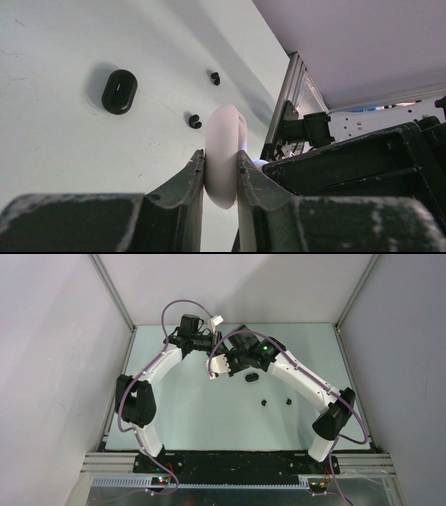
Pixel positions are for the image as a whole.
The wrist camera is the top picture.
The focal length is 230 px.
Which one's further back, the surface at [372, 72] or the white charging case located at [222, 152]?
the surface at [372, 72]
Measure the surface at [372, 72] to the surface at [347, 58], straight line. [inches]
about 3.9 in
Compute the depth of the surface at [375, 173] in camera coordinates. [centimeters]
about 13.2 cm
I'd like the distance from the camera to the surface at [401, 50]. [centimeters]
about 65.2 cm
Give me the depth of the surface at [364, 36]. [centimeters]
about 65.4 cm
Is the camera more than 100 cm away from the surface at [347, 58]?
nope
